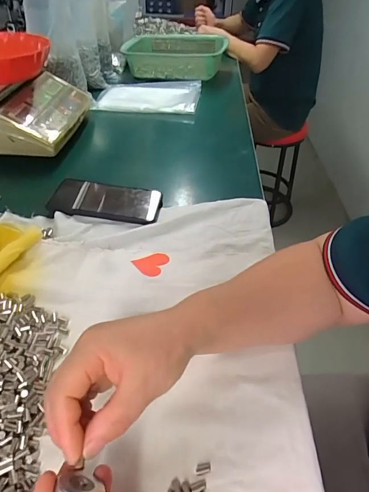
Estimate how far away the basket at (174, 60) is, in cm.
104.1
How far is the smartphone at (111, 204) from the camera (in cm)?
52.5
